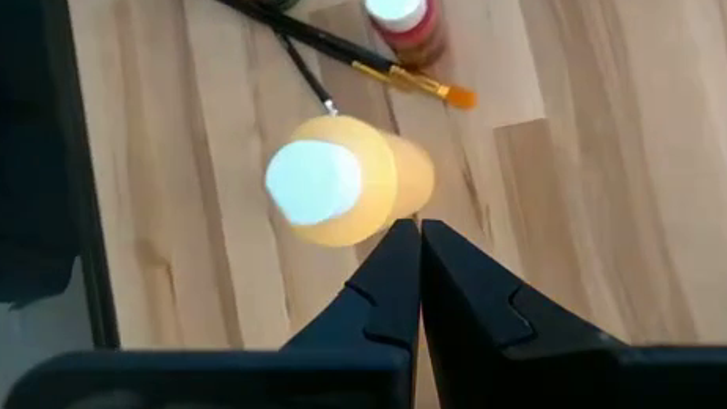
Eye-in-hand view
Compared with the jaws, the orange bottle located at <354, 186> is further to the left in the image.
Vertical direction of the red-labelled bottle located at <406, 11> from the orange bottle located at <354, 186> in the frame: up
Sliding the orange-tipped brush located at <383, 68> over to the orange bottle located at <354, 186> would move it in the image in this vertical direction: down.
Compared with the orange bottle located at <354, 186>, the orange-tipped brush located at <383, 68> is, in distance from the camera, farther.
